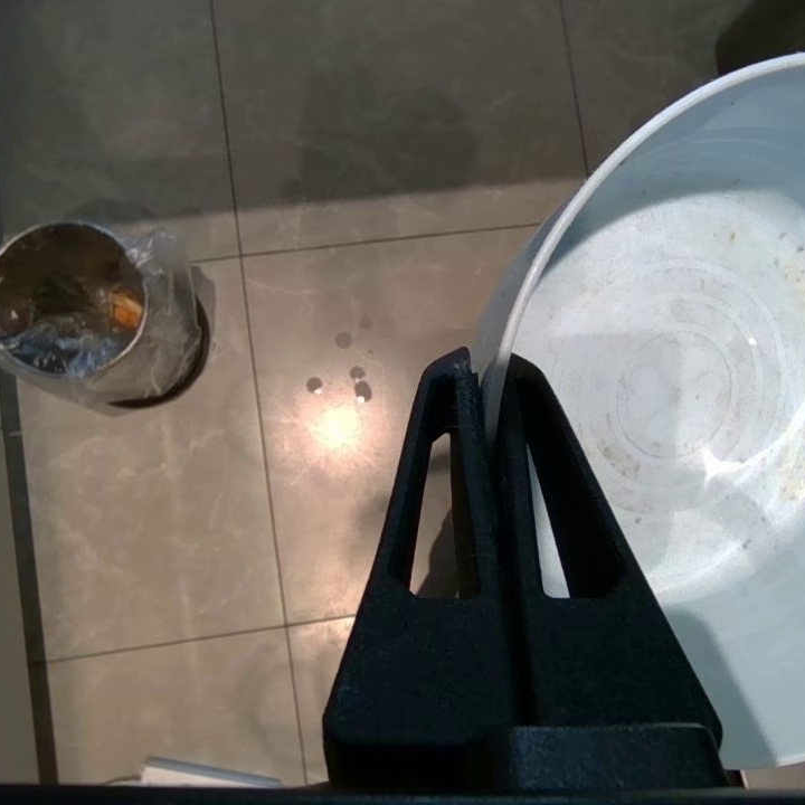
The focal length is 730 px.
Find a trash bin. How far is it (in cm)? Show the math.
Pixel: (78, 313)
Opposite edges: (79, 400), (106, 229)
Apparent size = sqrt((106 - 79)**2 + (400 - 229)**2) = 173 px
Physical size ~ 21.2 cm
Depth = focal length * physical size / apparent size = 730 * 21.2 / 173 = 89.5 cm
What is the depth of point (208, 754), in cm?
112.6
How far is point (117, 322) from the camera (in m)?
1.042
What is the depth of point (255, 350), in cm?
116.3
